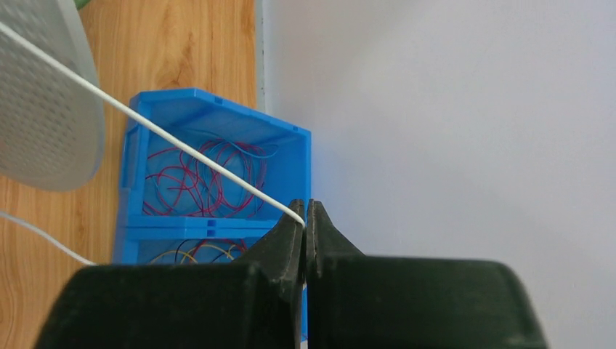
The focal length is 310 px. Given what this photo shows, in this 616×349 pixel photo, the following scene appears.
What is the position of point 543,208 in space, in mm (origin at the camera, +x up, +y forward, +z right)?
(-37, 318, 247)

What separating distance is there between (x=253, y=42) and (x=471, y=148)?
41.9cm

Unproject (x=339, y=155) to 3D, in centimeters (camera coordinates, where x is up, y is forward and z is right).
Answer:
(2.7, 47.6, 5.3)

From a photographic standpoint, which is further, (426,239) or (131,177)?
(426,239)

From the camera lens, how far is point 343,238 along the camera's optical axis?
0.098 m

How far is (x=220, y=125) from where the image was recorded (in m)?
0.429

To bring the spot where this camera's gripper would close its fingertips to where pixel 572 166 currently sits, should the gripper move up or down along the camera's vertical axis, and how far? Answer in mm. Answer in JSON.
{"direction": "up", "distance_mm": 25}

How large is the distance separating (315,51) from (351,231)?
30.0cm

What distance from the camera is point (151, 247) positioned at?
0.391 m

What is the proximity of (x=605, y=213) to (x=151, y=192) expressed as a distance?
1.612 ft

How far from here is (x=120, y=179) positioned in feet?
1.166

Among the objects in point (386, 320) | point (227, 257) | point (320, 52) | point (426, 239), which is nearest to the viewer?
point (386, 320)

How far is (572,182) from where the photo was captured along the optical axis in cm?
30.6

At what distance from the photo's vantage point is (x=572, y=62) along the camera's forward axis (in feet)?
1.030

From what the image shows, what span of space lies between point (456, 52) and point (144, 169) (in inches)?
15.55

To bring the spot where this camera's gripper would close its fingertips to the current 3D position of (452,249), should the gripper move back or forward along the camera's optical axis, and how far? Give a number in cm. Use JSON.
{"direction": "forward", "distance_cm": 21.9}

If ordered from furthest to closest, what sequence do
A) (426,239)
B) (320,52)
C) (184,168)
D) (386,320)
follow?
1. (320,52)
2. (184,168)
3. (426,239)
4. (386,320)

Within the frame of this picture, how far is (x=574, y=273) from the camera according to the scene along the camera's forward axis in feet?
0.982

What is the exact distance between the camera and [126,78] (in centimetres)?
39.6

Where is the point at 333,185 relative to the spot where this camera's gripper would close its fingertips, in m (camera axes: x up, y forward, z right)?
(-0.001, 0.330, 0.050)

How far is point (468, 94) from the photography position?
371 mm

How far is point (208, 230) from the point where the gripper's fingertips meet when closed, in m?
0.217

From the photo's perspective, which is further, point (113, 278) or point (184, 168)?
point (184, 168)

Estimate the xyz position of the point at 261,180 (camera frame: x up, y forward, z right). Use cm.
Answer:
(-1.3, 52.3, -7.2)

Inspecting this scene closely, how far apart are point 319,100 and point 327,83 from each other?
0.031 m

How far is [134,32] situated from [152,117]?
12.2cm

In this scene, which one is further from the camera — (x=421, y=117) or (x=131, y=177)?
(x=421, y=117)
